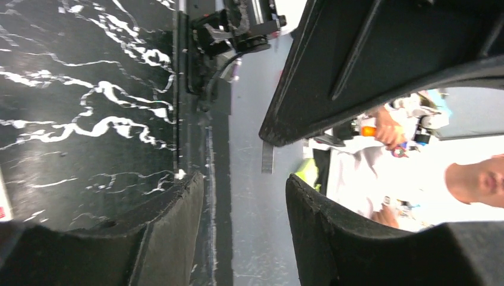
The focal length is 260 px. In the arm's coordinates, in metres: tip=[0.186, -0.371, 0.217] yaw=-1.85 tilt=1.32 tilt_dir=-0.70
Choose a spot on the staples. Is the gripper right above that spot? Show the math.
Staples: at (267, 158)
Where the gripper would land: (75, 185)
Error right in the picture ≈ -0.011 m (as if seen from straight overhead; perspective puts the point's pixel right of the landing spot)
Error up in the picture ≈ 0.007 m
Picture right, in the arm's axes = (cos(yaw), sin(yaw)) = (cos(-1.85), sin(-1.85)) = (-0.276, -0.961)
Picture up, in the arm's axes = (-sin(yaw), cos(yaw)) = (0.961, -0.276)
Move = error right * picture right + error up * picture up = -0.011 * (-0.276, -0.961) + 0.007 * (0.961, -0.276) = (0.010, 0.009) m
Goal = tip + move = (0.186, -0.371) + (0.010, 0.009) = (0.196, -0.362) m
Distance to move = sqrt(0.010^2 + 0.009^2) = 0.013 m
Lined up (within 0.02 m)? 0.013 < 0.02, so yes
